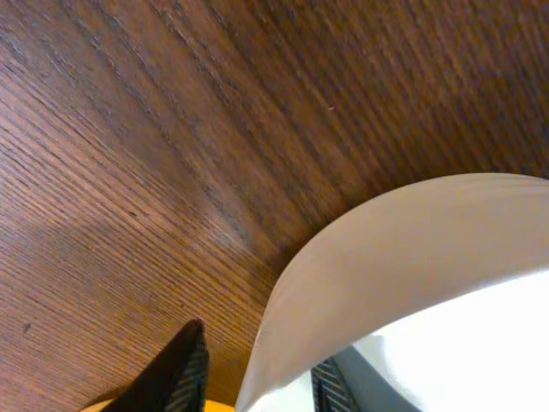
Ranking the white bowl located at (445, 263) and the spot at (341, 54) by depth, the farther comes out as the spot at (341, 54).
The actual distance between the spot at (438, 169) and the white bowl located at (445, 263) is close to 42 millimetres.
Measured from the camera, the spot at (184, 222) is 95 millimetres away.
